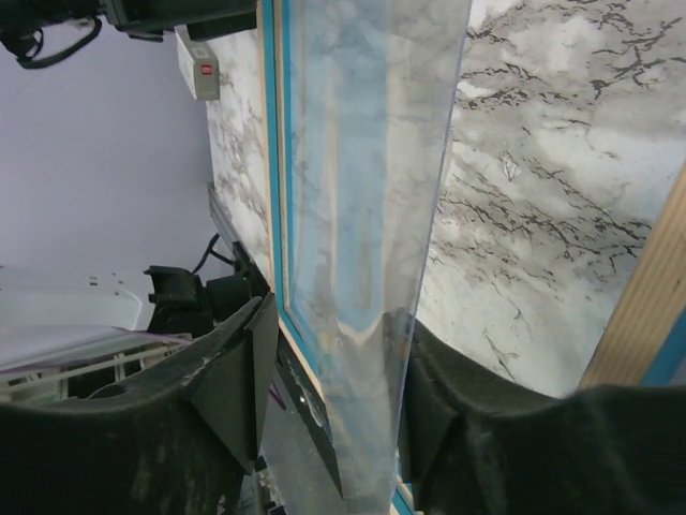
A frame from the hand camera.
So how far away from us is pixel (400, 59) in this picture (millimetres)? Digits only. 209
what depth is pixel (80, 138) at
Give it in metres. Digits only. 0.667
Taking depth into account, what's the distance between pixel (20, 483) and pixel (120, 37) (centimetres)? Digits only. 74.6
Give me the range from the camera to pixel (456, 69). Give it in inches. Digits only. 7.0
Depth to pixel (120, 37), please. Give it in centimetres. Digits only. 61.9
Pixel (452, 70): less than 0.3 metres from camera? yes
